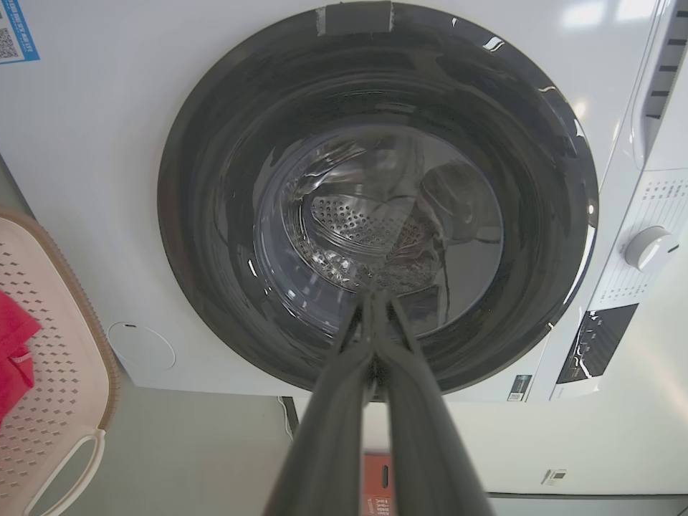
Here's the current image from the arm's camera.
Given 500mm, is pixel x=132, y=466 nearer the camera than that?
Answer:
No
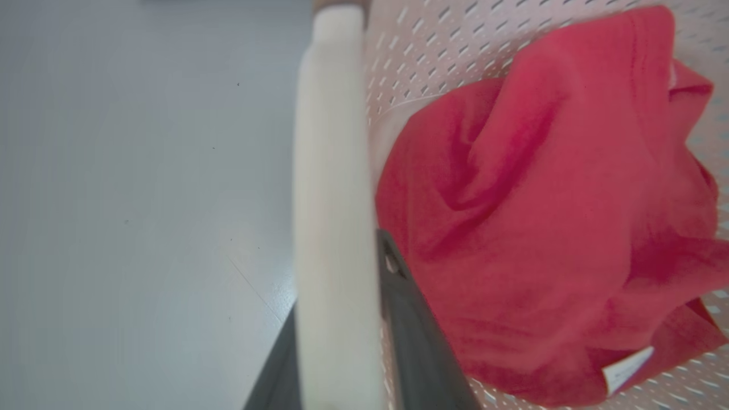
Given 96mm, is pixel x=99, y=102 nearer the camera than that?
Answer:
No
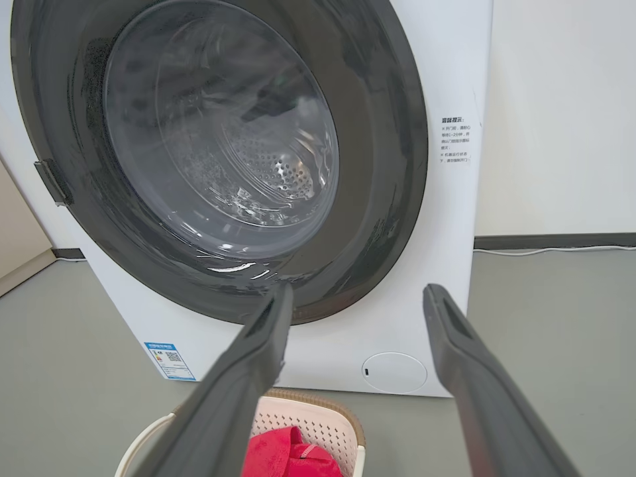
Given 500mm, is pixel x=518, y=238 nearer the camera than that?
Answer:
No
